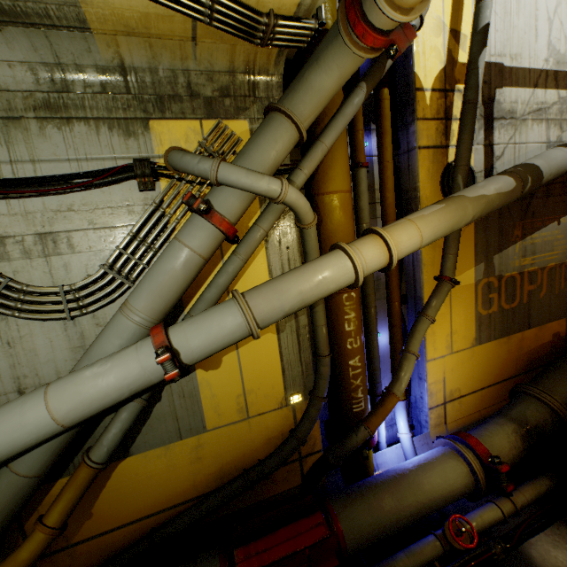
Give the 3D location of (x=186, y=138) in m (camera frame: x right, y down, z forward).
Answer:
(-1.30, -1.94, 3.80)

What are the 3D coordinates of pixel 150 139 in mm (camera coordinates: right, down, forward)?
(-1726, -1864, 3670)

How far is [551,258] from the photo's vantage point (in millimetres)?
6508

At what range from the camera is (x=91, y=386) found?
8.92 feet

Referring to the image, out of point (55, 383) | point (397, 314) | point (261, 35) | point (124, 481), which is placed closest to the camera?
point (55, 383)

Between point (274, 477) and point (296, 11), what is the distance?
6.56 metres

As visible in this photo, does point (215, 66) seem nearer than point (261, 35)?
No

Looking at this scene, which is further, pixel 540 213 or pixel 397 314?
pixel 540 213

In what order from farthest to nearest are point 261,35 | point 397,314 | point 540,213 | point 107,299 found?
1. point 540,213
2. point 397,314
3. point 107,299
4. point 261,35

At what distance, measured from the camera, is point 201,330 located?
3.00 meters

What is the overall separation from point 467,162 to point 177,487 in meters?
7.04

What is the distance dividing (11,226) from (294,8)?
4.03m

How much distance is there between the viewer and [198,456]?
440cm

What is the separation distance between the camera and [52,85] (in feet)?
10.8

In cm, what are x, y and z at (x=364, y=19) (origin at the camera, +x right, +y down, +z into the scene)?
(75, -244, 262)

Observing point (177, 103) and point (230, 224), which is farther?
point (177, 103)

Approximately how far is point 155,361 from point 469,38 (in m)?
7.21

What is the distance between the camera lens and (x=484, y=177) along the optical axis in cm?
556

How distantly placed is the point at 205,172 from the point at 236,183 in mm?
359

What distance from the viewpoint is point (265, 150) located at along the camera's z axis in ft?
11.2

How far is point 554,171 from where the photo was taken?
439cm

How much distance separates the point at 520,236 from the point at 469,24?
414 cm

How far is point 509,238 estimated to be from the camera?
600 cm
